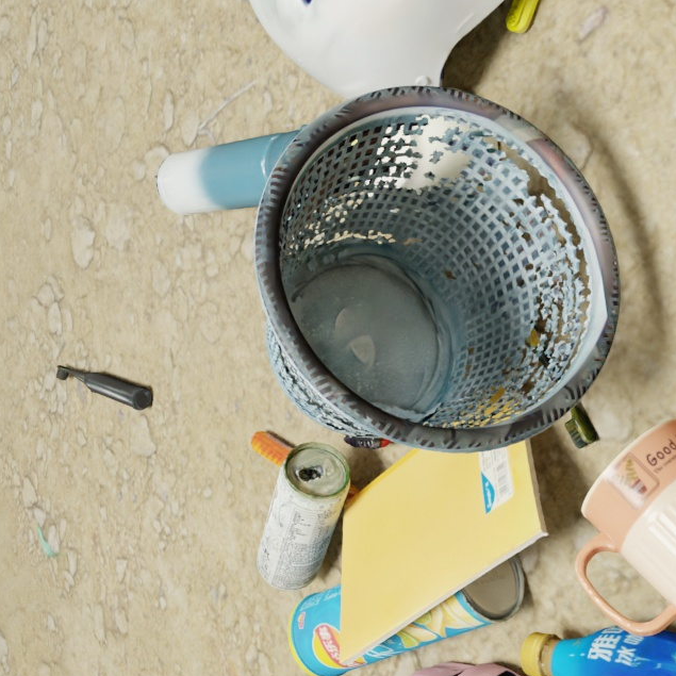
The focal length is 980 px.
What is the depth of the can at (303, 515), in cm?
82.6
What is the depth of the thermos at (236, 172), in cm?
89.8
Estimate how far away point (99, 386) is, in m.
1.144
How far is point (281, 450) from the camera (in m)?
0.871
